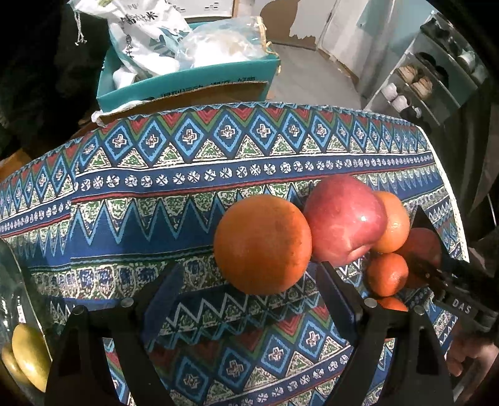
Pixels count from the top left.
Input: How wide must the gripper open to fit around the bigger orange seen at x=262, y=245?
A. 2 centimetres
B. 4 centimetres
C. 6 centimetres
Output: C
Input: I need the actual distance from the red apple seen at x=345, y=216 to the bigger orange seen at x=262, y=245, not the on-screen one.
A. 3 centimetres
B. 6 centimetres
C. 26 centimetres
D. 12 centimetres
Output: B
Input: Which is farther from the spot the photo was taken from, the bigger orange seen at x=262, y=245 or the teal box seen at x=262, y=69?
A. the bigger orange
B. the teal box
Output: B
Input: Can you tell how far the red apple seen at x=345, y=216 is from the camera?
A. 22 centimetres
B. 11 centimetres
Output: B
